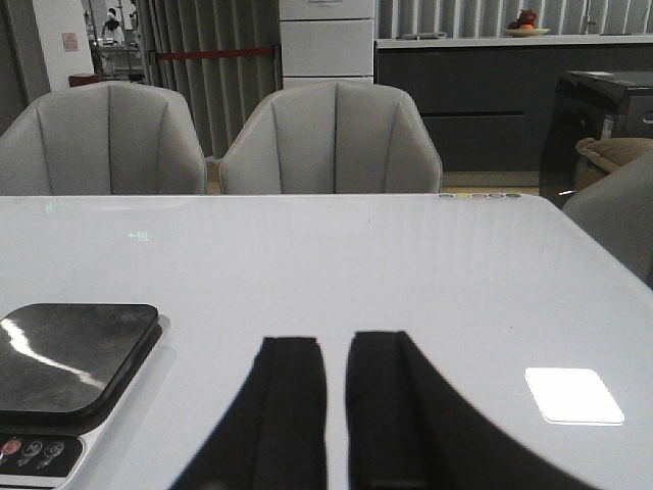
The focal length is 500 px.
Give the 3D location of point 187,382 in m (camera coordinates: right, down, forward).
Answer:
(-0.112, 0.122, 0.414)

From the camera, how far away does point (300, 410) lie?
80mm

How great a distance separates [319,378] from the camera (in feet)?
0.298

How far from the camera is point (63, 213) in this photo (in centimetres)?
82.5

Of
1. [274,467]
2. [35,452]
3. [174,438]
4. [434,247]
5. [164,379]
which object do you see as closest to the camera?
[274,467]

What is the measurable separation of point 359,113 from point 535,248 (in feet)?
1.982

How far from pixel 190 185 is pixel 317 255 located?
21.35 inches

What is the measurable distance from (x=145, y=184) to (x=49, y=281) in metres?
0.609

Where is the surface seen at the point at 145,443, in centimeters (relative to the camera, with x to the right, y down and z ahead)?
(-12.4, 14.7, 35.4)

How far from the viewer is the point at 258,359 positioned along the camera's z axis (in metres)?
0.097

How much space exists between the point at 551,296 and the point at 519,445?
20.04 inches

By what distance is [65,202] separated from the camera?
0.877 metres

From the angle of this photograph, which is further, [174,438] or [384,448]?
[174,438]

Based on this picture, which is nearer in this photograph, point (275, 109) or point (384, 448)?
point (384, 448)

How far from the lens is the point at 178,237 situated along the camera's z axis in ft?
2.353

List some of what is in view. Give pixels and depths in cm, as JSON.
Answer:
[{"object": "scale", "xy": [70, 352], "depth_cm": 39.4}]

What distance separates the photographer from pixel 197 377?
0.420m

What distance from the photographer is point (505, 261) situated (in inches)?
24.19
